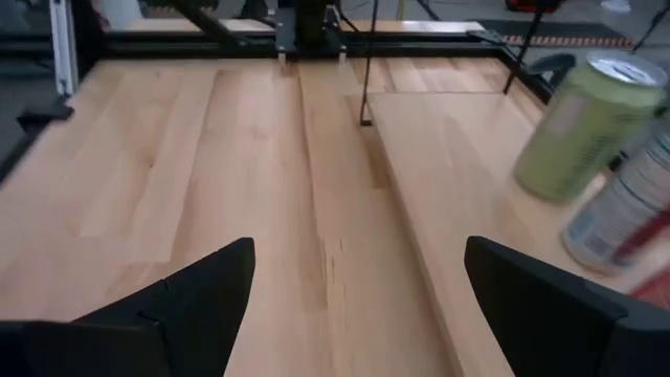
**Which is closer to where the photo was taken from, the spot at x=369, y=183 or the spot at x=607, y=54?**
spot at x=607, y=54

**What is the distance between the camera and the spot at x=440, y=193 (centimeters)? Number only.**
32.7

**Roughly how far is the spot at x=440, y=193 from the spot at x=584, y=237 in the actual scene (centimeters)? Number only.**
11.9

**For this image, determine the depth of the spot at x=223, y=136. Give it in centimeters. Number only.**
44.2

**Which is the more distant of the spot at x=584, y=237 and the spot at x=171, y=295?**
spot at x=584, y=237

